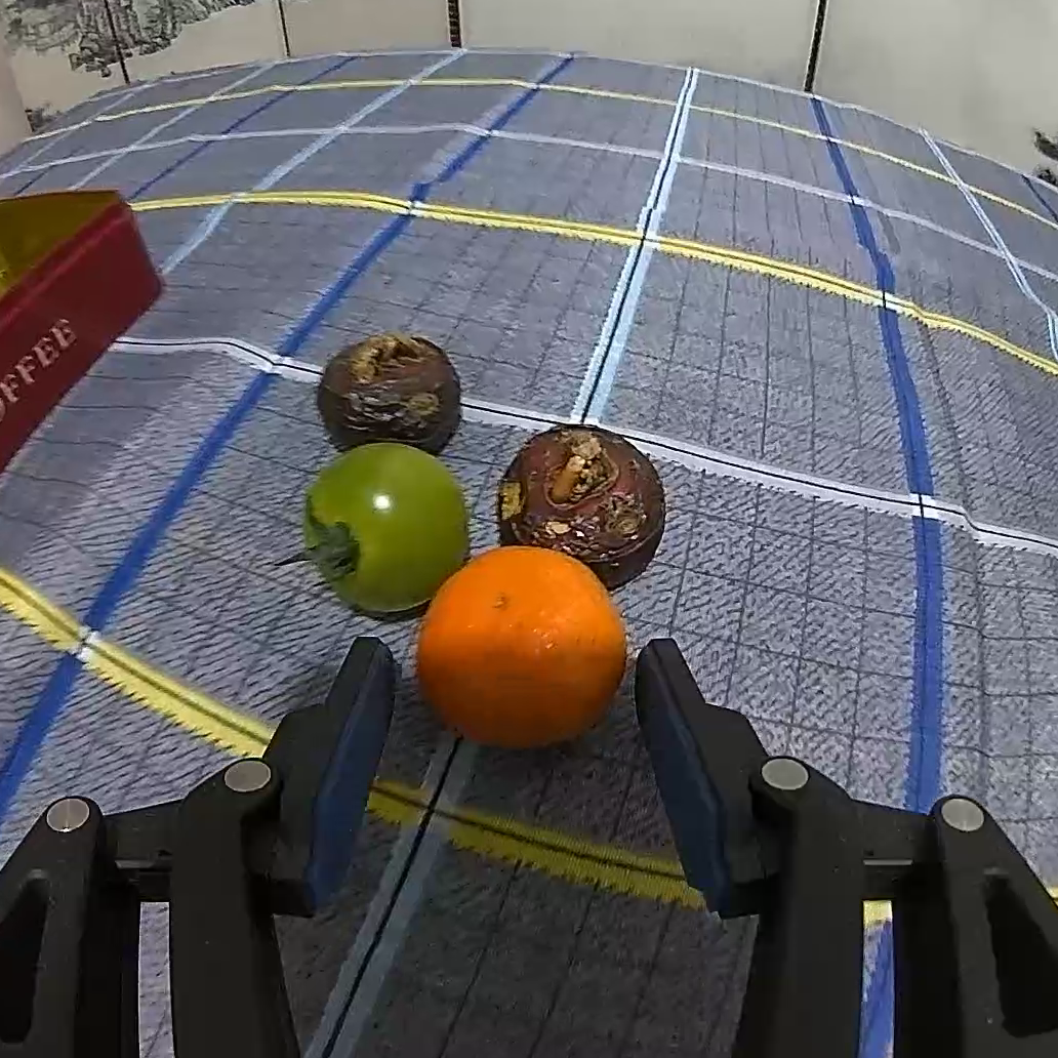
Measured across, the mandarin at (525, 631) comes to 3.7 cm.
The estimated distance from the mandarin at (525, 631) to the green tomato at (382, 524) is 3.8 cm.
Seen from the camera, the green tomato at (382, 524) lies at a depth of 12.3 cm.
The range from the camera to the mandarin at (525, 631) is 10.4 cm.
